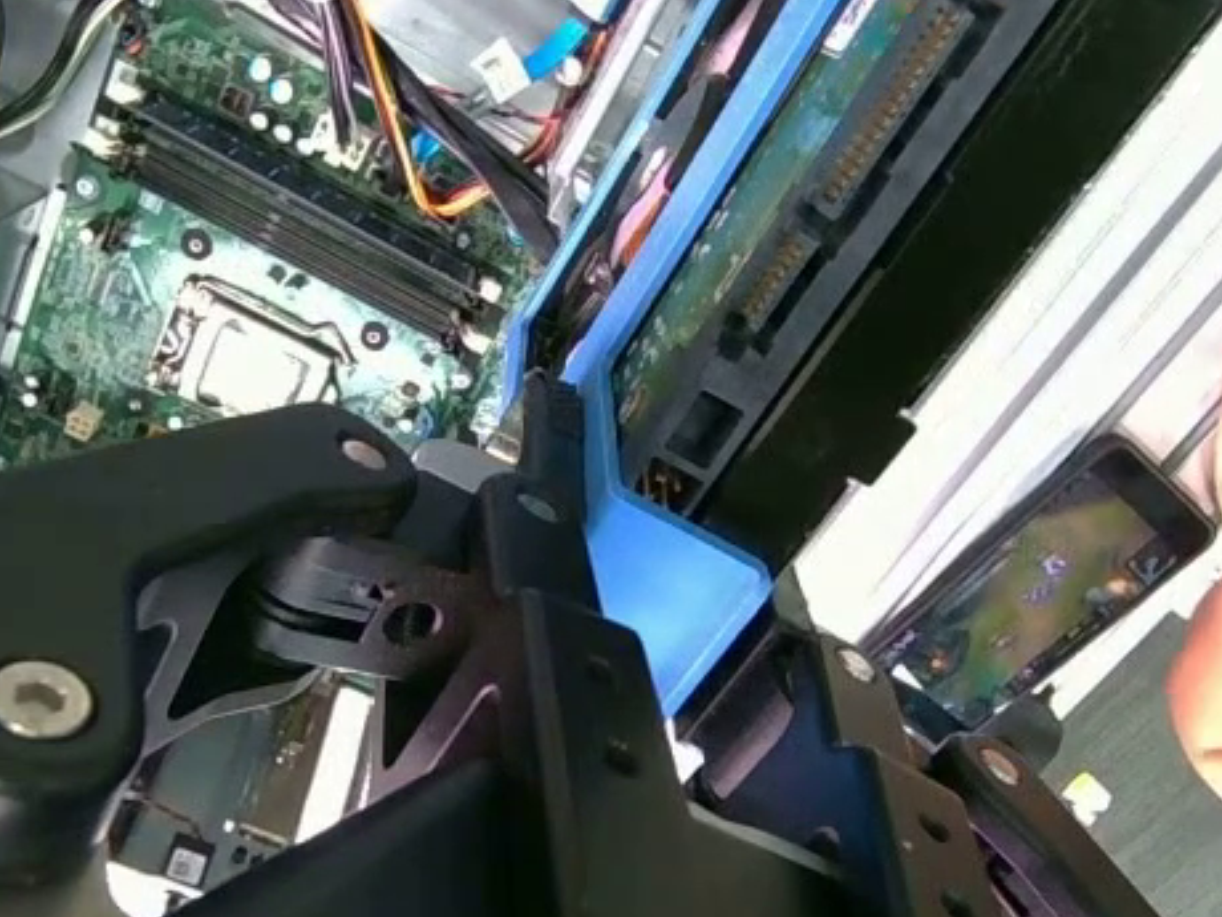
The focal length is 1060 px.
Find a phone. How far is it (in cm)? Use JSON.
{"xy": [1106, 532], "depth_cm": 47.3}
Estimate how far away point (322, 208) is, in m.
0.38
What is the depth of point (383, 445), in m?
0.11
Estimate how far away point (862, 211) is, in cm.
11.5
